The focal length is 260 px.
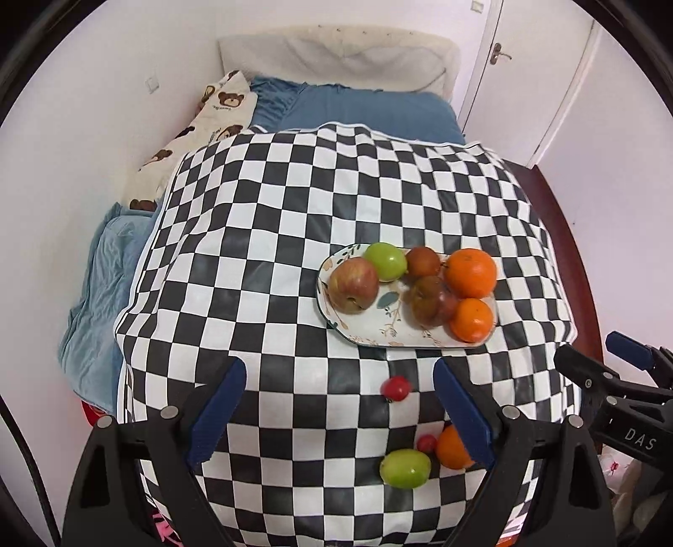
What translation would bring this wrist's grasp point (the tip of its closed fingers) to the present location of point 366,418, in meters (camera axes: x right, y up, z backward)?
(0.033, -0.122, -0.141)

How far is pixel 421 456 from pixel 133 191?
1173 millimetres

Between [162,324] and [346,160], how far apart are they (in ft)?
1.214

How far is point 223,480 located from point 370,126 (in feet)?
4.338

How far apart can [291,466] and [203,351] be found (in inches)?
6.69

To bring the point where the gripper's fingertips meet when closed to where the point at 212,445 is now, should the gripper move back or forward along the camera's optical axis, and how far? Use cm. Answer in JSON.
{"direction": "back", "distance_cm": 6.1}

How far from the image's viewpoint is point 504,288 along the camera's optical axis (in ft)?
1.184

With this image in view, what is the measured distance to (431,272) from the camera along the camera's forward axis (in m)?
0.329

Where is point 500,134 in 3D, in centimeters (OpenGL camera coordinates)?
(131.4, 121.6, -151.5)

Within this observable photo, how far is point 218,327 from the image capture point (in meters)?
0.285

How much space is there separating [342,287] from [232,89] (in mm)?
1423

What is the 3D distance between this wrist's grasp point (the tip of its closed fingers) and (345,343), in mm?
181

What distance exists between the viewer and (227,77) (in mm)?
1005

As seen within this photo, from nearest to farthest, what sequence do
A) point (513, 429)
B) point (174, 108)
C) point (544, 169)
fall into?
point (513, 429), point (174, 108), point (544, 169)

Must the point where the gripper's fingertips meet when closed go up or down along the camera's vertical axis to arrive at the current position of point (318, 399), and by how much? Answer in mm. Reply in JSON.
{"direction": "down", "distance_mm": 94}

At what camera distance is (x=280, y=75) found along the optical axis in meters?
1.214

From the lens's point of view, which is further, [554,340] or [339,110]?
[339,110]

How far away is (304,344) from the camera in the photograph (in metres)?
0.295

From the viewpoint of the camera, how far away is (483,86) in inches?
46.14

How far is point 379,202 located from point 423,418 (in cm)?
31.8

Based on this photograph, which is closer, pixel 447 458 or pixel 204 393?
pixel 204 393

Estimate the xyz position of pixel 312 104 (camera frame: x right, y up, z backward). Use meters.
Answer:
(-0.138, 0.972, -1.138)

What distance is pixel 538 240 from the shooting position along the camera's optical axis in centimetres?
40.0

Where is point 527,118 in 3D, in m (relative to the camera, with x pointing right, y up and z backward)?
(1.495, 1.310, -1.288)

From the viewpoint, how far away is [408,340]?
1.018 ft

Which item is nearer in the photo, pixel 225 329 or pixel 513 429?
pixel 513 429

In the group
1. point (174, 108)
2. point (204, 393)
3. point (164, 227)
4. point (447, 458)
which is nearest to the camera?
point (204, 393)
